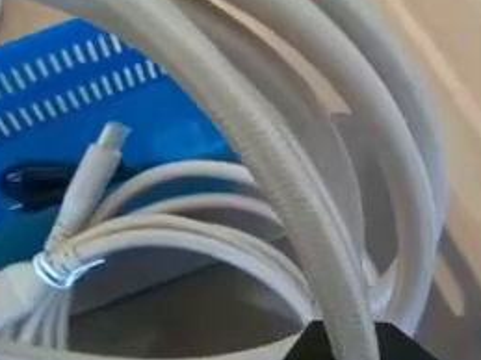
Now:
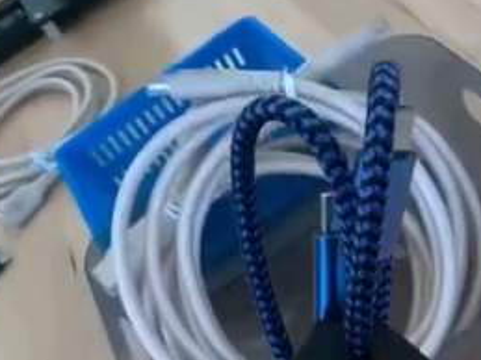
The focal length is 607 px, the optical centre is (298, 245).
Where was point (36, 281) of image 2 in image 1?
out of view
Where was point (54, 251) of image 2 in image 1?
out of view
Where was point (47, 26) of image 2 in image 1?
out of view
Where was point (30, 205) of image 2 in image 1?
out of view
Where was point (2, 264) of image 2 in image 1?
out of view
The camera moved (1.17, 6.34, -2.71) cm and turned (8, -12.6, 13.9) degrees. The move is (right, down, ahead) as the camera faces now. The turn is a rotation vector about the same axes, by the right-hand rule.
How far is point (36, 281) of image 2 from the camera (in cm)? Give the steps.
In image 1: out of view, so can't triangulate
Depth ~ 40.3 cm
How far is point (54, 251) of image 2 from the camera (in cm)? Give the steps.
In image 1: out of view, so can't triangulate
Depth ~ 41.3 cm
